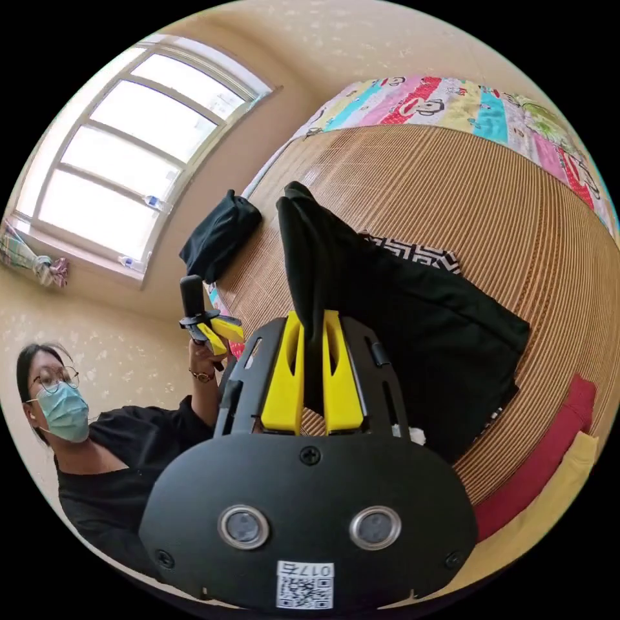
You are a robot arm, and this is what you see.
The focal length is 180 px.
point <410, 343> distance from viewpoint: 10.1 inches
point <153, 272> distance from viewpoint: 44.3 inches
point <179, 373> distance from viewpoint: 45.0 inches
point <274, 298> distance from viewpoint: 19.6 inches
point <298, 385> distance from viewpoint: 2.9 inches
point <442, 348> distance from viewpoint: 8.9 inches
